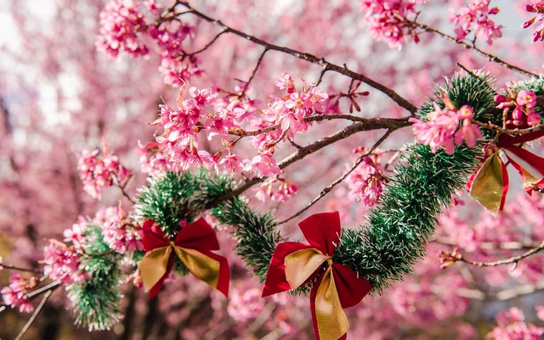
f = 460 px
What's the distance from my viewpoint to the gold ribbon bow @ 188,258? No need to be exact.
0.52 m.
What's the distance from my viewpoint to the red and gold bow @ 320,269? No need to be exact.
0.47 m.
What's the distance from my viewpoint to the pink blossom cluster @ 230,123? No need to be exact.
0.43 m.
What's the distance from my viewpoint to the point at 234,197? No need to be exact.
0.55 m.
What's the distance from my viewpoint to the point at 311,110? No need to be exact.
0.44 m.
What's the distance from my viewpoint to the point at 392,242? No need to be exact.
0.46 m.
Quick check: how far is the red and gold bow @ 320,269 from the pink blossom cluster @ 230,123? No need to be exact.
0.18 m.
